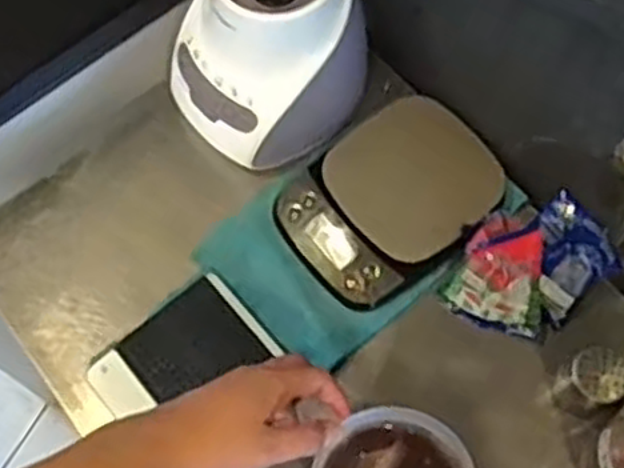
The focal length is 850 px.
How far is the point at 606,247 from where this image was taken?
29.37 inches

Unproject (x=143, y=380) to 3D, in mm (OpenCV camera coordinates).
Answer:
(-149, 129, 753)

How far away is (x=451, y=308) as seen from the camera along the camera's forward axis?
2.574 ft

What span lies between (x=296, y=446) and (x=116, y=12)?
1.606ft

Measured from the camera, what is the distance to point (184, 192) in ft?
2.722

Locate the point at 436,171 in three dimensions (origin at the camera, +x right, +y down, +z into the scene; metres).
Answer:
(0.135, -0.068, 0.931)

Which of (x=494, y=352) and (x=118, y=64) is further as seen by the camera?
(x=118, y=64)

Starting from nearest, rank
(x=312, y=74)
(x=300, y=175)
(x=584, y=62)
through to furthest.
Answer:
(x=584, y=62), (x=312, y=74), (x=300, y=175)

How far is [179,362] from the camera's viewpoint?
2.493ft

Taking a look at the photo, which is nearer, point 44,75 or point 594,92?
point 594,92

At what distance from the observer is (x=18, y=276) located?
796mm

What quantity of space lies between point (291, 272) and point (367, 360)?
0.107 metres

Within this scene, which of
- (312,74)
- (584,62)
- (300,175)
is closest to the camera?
(584,62)

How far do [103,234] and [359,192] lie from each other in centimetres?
29.3

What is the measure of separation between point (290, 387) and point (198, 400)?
0.066 metres

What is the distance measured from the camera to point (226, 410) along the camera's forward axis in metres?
0.557

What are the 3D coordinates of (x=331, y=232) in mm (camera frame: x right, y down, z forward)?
(18, -2, 809)

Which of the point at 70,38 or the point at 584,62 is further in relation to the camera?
the point at 70,38

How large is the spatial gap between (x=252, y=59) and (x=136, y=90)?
219mm

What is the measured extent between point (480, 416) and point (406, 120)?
0.336m

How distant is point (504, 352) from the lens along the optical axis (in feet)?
2.539

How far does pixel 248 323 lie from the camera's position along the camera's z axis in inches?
30.45

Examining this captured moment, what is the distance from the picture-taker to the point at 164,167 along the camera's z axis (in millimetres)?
834
